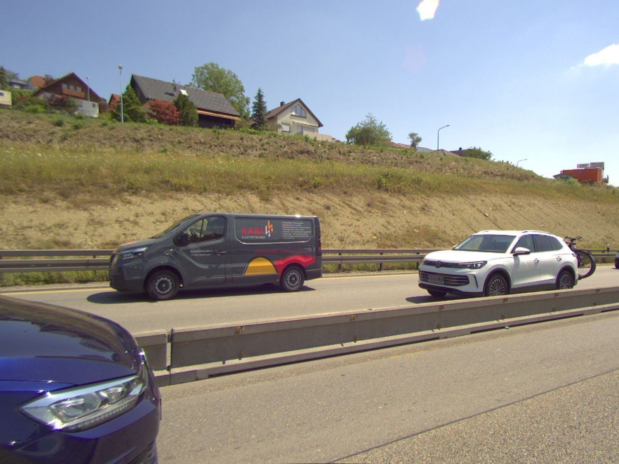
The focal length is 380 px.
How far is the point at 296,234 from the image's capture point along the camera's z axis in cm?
988

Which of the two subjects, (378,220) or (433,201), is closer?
(378,220)

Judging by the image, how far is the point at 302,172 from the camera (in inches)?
971

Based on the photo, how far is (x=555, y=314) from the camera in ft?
22.6

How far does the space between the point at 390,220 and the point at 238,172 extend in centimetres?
945

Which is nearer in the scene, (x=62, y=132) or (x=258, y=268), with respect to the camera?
(x=258, y=268)

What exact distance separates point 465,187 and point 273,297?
28719 millimetres

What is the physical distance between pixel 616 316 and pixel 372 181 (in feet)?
68.9

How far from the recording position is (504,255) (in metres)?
8.19

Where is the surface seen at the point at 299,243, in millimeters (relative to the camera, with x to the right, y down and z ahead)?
(-251, 275, 9854)

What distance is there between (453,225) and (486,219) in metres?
4.69

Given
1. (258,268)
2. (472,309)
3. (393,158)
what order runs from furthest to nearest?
(393,158) > (258,268) > (472,309)

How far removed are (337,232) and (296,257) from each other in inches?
56.6

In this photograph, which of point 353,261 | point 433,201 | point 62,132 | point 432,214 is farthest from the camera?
point 62,132

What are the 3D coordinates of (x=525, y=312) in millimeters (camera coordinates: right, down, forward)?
(3824, 1370, 6532)

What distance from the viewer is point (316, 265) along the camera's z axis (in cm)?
1017

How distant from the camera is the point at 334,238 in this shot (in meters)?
10.4

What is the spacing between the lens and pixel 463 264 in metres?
8.51

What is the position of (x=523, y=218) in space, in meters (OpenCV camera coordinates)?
(17.89, -1.09, 30.99)

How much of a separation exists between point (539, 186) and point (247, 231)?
137ft

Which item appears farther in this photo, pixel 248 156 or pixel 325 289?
pixel 248 156

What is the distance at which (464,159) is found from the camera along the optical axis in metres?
51.3

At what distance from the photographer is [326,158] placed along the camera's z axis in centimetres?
3972
